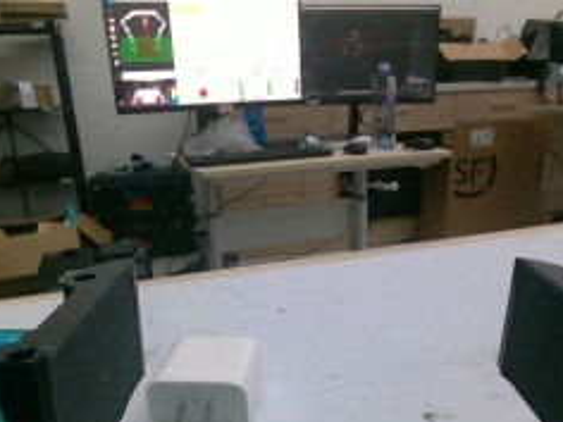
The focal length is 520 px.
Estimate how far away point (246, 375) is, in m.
0.242
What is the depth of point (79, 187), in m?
2.774
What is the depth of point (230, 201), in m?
2.513
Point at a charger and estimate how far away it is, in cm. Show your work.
Location: (201, 389)
Endpoints: (149, 385), (254, 385)
Span in the image = 254 - 149 = 105 px
True span: about 4.8 cm
Distance = focal length * true span / span in the image = 520 * 4.8 / 105 = 23.8 cm
